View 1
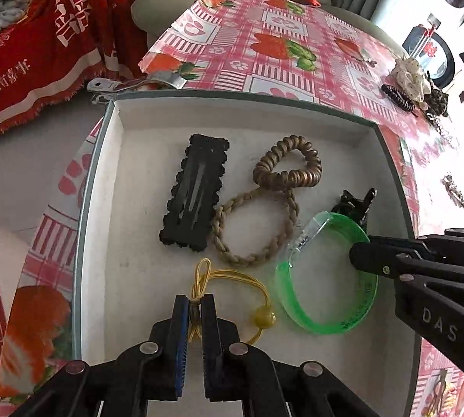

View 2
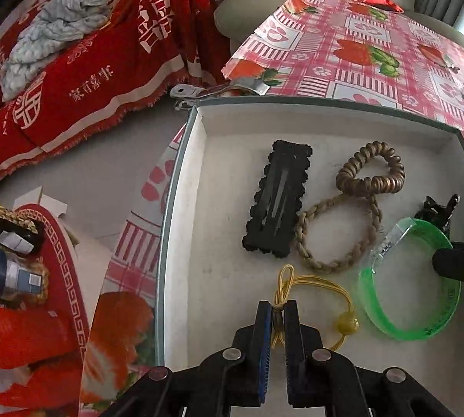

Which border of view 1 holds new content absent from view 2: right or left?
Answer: Right.
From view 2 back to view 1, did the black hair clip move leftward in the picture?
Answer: Yes.
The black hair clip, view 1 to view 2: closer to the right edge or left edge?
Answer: Right edge.
